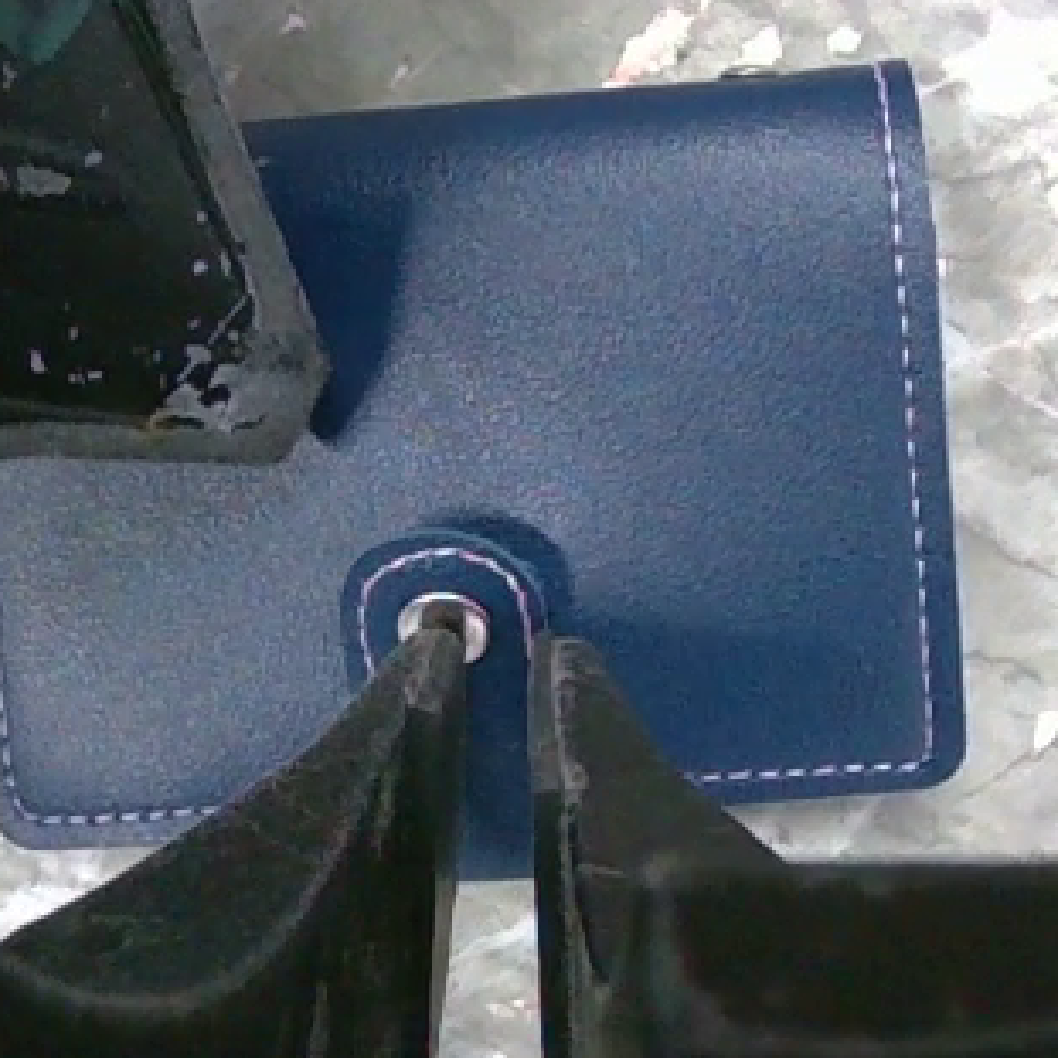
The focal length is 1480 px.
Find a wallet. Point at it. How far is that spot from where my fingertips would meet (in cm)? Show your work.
Where the fingertips would meet: pixel (496, 676), depth ≈ 14.9 cm
Wallet: pixel (620, 447), depth ≈ 15.7 cm
Forward = object depth − fingertip depth = 15.7 − 14.9 = 0.8 cm
Right of the fingertips ≈ 1.3 cm
Down from the fingertips ≈ -2.3 cm
Straight-line distance = √(forward² + right² + down²) = √(0.8² + 1.3² + (-2.3)²) = 2.8 cm
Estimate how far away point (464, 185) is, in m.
0.155
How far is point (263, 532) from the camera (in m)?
0.162
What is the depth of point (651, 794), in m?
0.102
